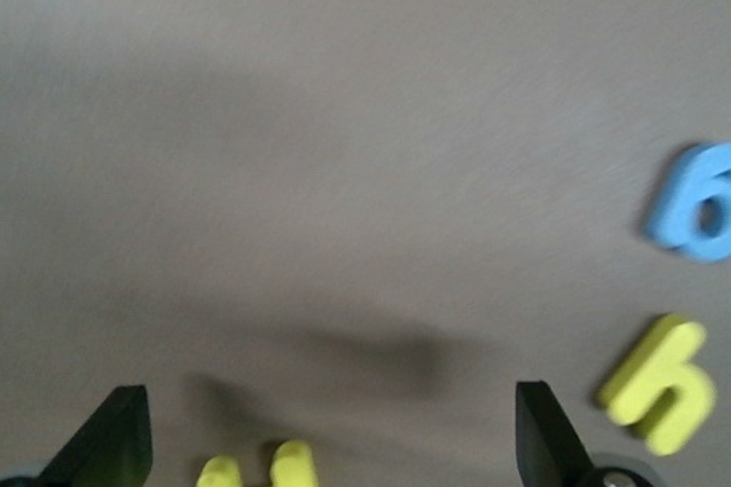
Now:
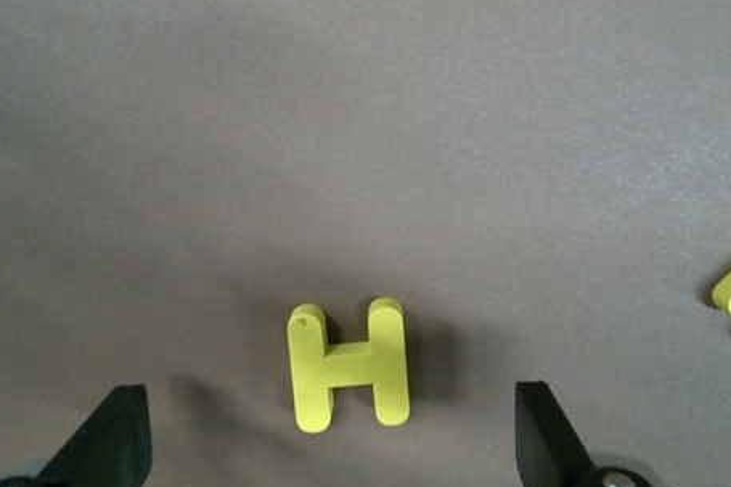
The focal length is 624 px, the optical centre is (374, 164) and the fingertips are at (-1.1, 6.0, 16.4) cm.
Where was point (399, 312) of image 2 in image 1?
[305, 459]
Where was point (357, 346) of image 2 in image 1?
out of view
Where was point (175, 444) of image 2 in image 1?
out of view
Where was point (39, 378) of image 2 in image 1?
out of view
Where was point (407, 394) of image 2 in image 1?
out of view
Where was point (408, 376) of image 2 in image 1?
out of view
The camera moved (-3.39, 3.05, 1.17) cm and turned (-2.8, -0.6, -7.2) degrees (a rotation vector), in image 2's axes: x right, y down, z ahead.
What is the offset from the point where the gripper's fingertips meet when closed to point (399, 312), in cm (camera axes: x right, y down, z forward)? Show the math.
Same point in image 1: (305, 459)
Lens distortion: small
Corrected for the turn = (305, 459) rotated by (2.8, 0.6, 7.2) degrees = (279, 412)
Disparity in x = 279 − 399 = -120 px
Pixels from centre = 279 − 374 = -95 px
Depth = (focal length × move right − pixels from centre × move ahead) / disparity = (624 × (-3.39) − (-95) × 1.17) / (-120) = (-2115.36 − (-111.15)) / (-120) = -2004.21 / (-120) = 16.7 cm
Right of the camera = (x − centre x) × depth / focal length = (399 − 374) × 16.7 / 624 = 0.7 cm
Down from the camera = (y − centre y) × depth / focal length = (312 − 164) × 16.7 / 624 = 4.0 cm
From the fingertips = (right, down, depth) − fingertips = (0.7, 4.0, 16.7) − (-1.1, 6.0, 16.4) = (1.8, -2.0, 0.3) cm
Would closing now pinch that exact spot? no
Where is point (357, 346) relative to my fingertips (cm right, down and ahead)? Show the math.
Same point in image 1: out of view, so can't triangulate
Depth ≈ 16.3 cm
Right of the camera = (x − centre x) × depth / focal length = (357 − 374) × 16.3 / 624 = -0.4 cm
Down from the camera = (y − centre y) × depth / focal length = (346 − 164) × 16.3 / 624 = 4.8 cm
From the fingertips = (right, down, depth) − fingertips = (-0.4, 4.8, 16.3) − (-1.1, 6.0, 16.4) = (0.7, -1.2, -0.1) cm
Would closing now pinch that exact spot? maybe
